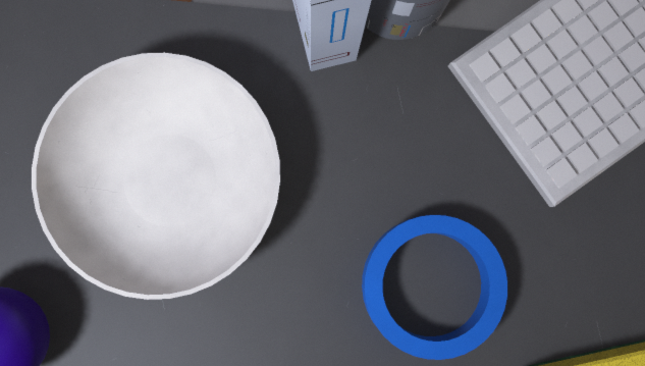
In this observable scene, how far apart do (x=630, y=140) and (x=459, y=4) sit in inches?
6.38

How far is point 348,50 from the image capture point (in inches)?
18.61

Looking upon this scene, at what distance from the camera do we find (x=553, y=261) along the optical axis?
0.496 metres

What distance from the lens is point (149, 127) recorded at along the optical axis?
19.47 inches

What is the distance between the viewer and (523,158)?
19.25 inches

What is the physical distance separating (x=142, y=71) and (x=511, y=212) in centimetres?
28.7

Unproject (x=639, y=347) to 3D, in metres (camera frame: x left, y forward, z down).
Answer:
(-0.225, 0.474, 0.117)

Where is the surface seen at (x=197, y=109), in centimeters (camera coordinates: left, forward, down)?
(9.2, 48.9, -5.4)

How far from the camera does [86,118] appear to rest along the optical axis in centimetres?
47.3

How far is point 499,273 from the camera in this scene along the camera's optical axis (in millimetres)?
471

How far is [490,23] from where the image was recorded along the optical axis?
0.513 m

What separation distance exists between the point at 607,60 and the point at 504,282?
18.3cm

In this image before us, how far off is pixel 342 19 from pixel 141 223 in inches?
8.35

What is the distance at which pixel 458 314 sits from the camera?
19.37 inches

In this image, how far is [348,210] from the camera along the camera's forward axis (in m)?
0.497

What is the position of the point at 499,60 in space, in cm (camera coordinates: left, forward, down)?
(-13.0, 49.1, -9.0)
